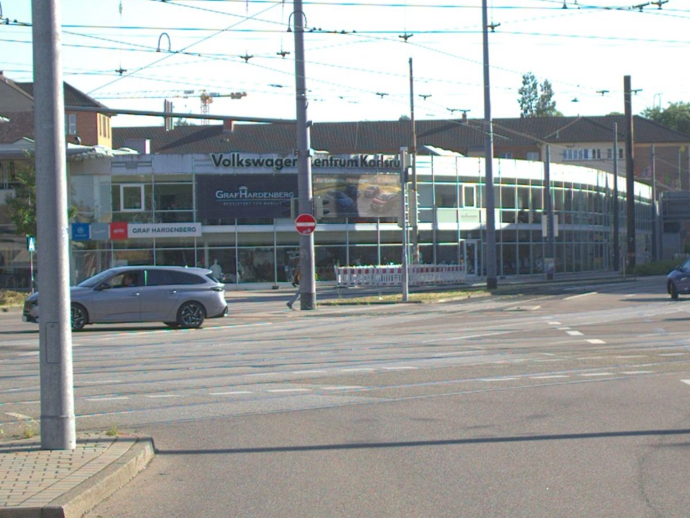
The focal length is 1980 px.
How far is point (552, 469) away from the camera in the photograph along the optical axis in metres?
14.9

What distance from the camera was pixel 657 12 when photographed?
106ft

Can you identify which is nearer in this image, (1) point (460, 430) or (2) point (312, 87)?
(1) point (460, 430)

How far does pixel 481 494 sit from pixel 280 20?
62.4 feet

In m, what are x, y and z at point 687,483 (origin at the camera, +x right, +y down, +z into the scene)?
(2.46, 1.60, 14.14)

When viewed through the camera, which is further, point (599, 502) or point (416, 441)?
point (416, 441)

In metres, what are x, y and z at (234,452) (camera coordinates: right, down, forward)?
(-0.90, 1.55, 15.99)

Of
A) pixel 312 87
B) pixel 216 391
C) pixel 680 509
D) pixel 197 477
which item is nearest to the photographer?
pixel 680 509

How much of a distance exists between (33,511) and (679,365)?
52.5ft

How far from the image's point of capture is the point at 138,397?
72.3 feet

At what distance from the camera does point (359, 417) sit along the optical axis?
62.9 ft

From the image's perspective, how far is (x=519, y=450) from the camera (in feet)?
53.8

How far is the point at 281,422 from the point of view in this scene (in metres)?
18.7

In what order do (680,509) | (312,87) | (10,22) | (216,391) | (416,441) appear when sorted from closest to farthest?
(680,509), (416,441), (216,391), (10,22), (312,87)

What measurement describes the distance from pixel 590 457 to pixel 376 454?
68.2 inches

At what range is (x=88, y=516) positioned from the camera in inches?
458

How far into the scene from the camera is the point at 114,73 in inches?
1625

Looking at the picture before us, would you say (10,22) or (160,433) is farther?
(10,22)

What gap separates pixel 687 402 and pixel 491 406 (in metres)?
2.13

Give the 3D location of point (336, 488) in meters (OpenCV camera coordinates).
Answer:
(-0.06, 1.58, 13.67)

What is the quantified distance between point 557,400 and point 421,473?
6487 millimetres

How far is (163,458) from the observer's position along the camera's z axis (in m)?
14.9

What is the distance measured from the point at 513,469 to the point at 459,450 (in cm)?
135
